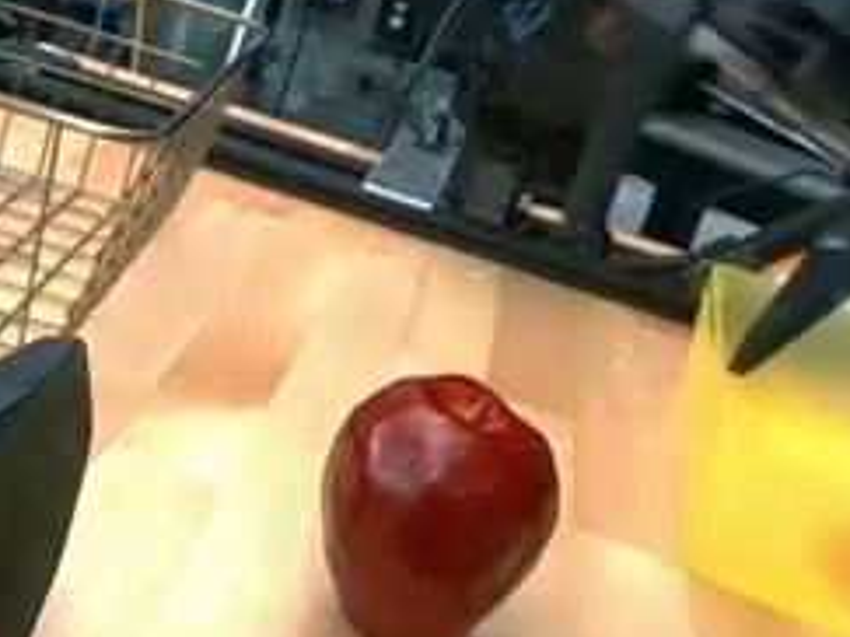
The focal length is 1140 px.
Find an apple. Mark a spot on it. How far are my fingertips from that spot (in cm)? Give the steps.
Where the fingertips would meet: pixel (496, 398), depth ≈ 11.0 cm
Apple: pixel (438, 491), depth ≈ 33.7 cm
Ahead = object depth - fingertip depth = 33.7 - 11.0 = 22.7 cm
Right of the fingertips ≈ 0.4 cm
Down from the fingertips ≈ 6.7 cm
Straight-line distance = sqrt(ahead^2 + right^2 + down^2) = sqrt(22.7^2 + 0.4^2 + 6.7^2) = 23.7 cm
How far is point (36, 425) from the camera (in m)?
0.095
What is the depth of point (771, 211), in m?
1.035
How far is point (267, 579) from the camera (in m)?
0.374
